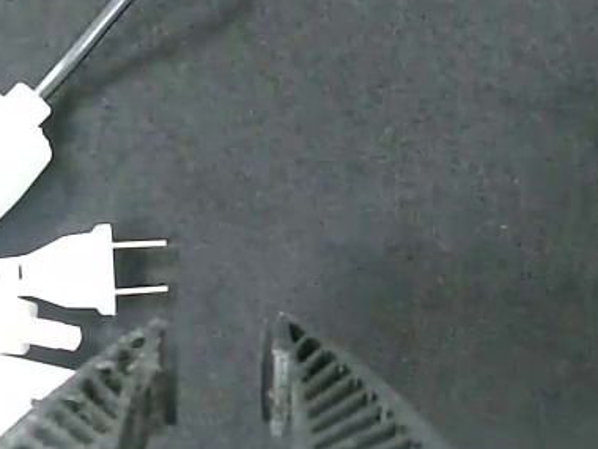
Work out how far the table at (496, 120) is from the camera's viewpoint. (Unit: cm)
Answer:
It's 21.6 cm away.
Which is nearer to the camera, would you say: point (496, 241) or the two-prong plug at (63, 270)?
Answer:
The two-prong plug at (63, 270) is closest.
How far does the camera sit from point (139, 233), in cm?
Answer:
About 19.7 cm.
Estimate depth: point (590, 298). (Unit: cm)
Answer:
It's 20.9 cm away.
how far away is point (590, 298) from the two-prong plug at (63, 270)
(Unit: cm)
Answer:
The distance is about 14.5 cm.
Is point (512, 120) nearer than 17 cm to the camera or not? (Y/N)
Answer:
N
